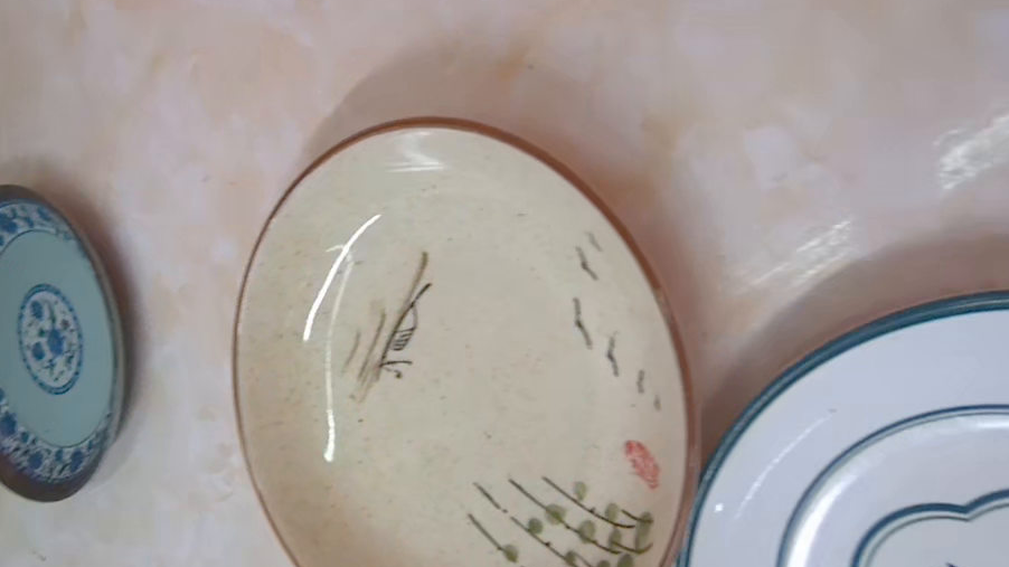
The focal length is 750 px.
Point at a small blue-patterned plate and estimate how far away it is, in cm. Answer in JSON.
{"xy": [30, 339], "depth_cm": 39.8}
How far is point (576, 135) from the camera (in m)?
0.250
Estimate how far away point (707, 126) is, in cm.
23.0
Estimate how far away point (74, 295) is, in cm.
37.7
